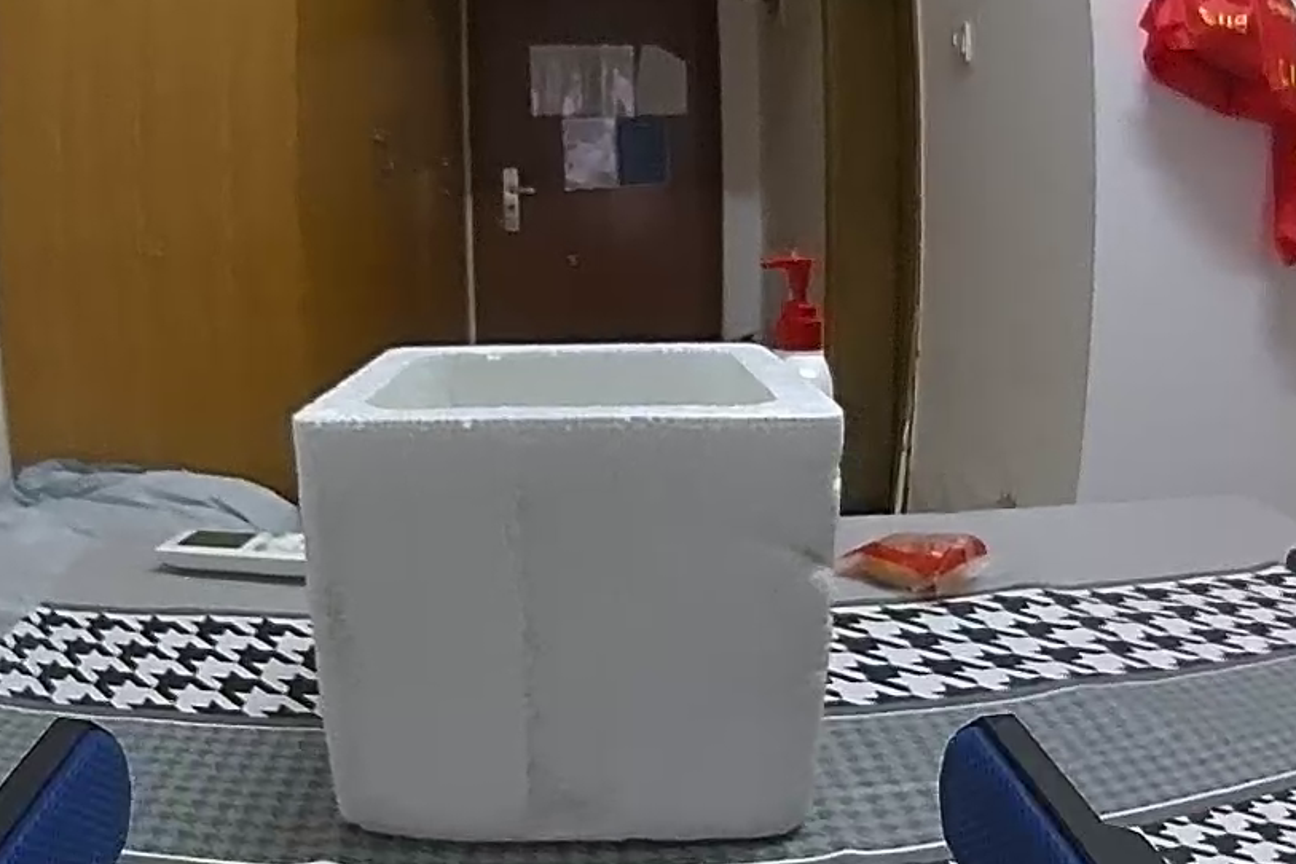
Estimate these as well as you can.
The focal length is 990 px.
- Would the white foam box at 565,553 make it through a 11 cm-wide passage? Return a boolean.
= False
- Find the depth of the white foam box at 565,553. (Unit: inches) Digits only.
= 12.2
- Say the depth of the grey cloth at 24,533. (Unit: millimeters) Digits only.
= 1368
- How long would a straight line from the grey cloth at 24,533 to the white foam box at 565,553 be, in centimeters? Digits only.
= 132.5
